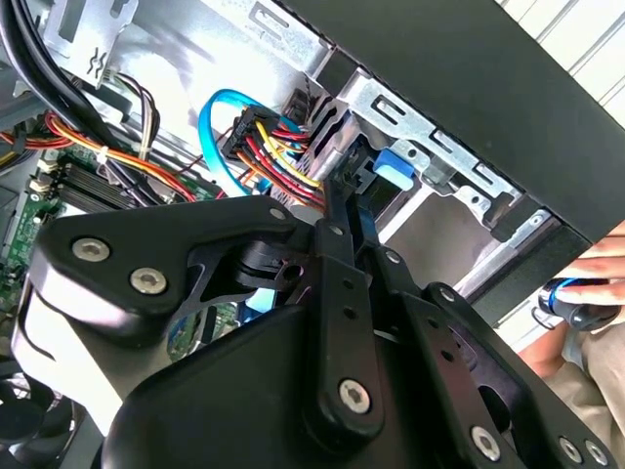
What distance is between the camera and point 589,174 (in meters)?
0.139

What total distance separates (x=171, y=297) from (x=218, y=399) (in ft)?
0.068

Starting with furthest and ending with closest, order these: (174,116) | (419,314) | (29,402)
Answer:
(29,402) → (174,116) → (419,314)

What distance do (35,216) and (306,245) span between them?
0.962ft

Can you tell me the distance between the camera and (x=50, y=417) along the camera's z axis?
32.2cm

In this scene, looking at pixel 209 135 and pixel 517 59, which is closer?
pixel 517 59

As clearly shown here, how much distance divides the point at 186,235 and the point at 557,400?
93 millimetres

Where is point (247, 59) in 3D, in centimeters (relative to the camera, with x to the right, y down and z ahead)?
(-4.5, -12.3, 27.3)

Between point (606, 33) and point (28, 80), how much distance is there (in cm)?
35.9

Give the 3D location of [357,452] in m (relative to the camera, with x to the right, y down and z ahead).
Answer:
(0.008, 0.036, 0.063)

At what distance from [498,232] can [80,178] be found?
29.2cm

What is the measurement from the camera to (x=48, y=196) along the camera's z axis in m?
0.293

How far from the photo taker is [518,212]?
0.153m

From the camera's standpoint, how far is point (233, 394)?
63 mm

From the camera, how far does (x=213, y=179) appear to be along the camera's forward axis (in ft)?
1.043

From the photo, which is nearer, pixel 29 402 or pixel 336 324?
pixel 336 324

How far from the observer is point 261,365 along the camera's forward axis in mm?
70

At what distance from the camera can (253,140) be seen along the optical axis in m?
0.157

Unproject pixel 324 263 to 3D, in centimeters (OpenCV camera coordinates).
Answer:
(0.3, 0.8, 9.6)

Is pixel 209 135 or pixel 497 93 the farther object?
pixel 209 135

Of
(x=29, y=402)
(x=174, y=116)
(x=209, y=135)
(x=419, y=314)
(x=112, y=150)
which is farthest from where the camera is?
(x=29, y=402)

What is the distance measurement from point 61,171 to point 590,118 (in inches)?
12.67

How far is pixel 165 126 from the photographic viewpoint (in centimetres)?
29.8
